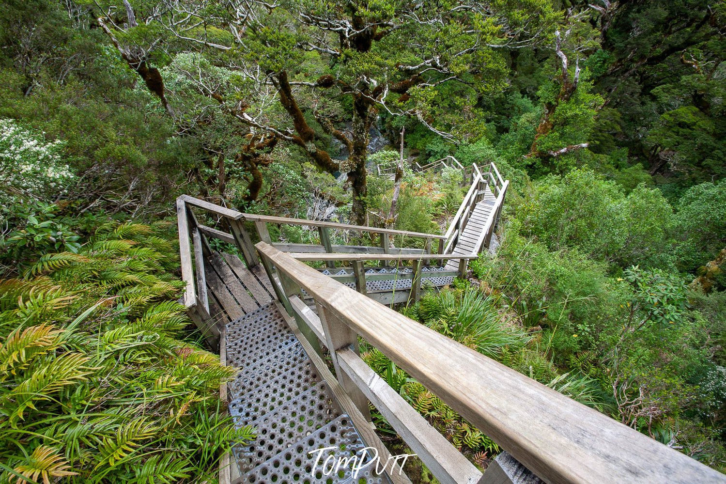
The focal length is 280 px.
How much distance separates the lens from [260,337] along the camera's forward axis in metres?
2.42

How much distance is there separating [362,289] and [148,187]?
320 cm

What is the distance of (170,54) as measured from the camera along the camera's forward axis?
4.93 metres

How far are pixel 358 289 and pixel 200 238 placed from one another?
2.17 metres

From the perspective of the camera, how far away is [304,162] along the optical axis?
39.9ft

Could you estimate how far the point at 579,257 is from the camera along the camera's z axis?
6535 mm

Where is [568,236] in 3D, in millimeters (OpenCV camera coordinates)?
(5919, -168, 7988)

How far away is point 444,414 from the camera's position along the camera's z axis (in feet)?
6.99

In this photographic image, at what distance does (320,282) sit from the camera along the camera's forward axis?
1377mm

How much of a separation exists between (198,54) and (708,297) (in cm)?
1442

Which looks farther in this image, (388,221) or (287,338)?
(388,221)

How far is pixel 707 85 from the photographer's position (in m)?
14.5

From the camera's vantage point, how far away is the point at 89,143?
2.93 m

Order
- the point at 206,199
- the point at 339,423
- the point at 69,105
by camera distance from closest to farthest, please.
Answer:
the point at 339,423, the point at 69,105, the point at 206,199

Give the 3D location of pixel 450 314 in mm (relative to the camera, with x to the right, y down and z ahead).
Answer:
(1105, 915, 3492)

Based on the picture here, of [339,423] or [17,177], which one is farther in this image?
[17,177]

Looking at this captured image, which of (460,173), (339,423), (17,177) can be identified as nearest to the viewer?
(339,423)

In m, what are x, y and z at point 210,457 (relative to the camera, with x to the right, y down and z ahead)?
(-0.77, 1.08, 1.40)

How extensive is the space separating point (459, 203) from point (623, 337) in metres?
7.59

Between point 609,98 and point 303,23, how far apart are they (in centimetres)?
2319

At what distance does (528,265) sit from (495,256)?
76 cm

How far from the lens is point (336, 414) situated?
5.29 ft

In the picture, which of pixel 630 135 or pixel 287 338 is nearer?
pixel 287 338
